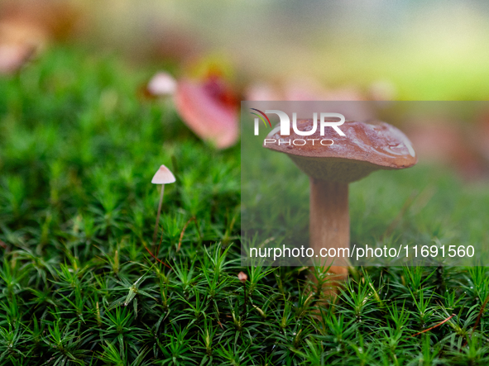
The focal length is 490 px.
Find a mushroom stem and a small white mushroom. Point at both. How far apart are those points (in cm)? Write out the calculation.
Mushroom stem: at (330, 223), depth: about 19.8 cm
Small white mushroom: at (161, 180), depth: about 19.3 cm
Offset in the image plane: about 7.0 cm
Depth offset = 19.8 - 19.3 = 0.5 cm
Straight-line distance = sqrt(offset in the image plane^2 + depth offset^2) = sqrt(7.0^2 + 0.5^2) = 7.0 cm
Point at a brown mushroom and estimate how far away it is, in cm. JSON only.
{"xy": [340, 172], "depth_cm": 18.8}
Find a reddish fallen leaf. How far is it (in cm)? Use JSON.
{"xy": [208, 110], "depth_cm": 28.9}
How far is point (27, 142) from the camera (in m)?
0.274
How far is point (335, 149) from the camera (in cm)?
16.8
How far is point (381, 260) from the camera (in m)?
0.199
